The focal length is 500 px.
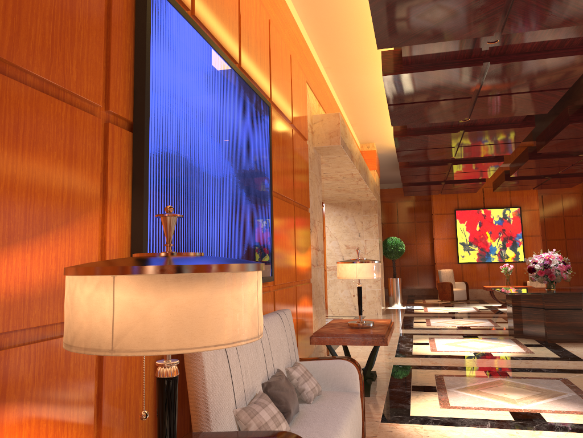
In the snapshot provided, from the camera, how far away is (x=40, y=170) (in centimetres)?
162

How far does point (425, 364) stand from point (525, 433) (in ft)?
8.25

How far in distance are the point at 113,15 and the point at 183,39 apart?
21.9 inches

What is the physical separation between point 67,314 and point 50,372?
710 millimetres

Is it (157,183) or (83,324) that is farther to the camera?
(157,183)

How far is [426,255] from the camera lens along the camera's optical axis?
60.7ft

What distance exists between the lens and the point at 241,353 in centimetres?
255

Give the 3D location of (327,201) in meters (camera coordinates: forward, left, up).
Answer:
(12.29, -0.88, -0.07)

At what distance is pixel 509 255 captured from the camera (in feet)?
51.7

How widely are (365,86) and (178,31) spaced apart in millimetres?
6276

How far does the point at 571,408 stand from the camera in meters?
4.27

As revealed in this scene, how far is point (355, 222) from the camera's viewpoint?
12379mm

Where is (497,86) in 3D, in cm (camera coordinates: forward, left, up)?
(596, -243, 133)

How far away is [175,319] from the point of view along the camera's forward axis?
0.98 meters

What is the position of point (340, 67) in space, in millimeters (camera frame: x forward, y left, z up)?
(7602, -742, 1982)

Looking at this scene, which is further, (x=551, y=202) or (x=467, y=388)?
(x=551, y=202)

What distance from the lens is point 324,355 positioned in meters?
6.47

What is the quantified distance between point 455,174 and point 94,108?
11.2 metres

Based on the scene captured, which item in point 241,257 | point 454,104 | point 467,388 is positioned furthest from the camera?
point 454,104

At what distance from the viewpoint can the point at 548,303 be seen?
7.64m

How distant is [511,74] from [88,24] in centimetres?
494

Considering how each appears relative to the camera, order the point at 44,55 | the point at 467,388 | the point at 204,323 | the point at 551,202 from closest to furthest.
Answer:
the point at 204,323 → the point at 44,55 → the point at 467,388 → the point at 551,202

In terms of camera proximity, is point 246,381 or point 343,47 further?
point 343,47
